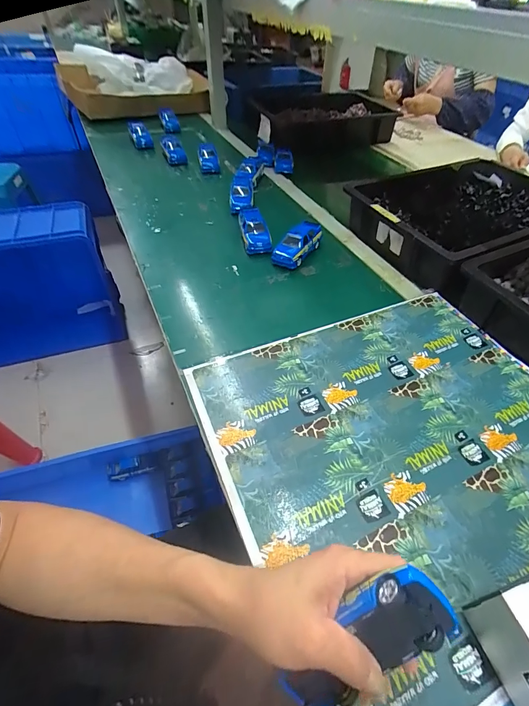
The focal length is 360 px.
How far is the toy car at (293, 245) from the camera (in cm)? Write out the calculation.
Endpoints: (318, 224), (276, 266)
Actual size ≈ 11.8 cm
Size in pixels = sqrt((318 - 276)^2 + (266 - 224)^2) = 59 px
Depth = focal length * actual size / size in pixels = 360 * 11.8 / 59 = 72.0 cm
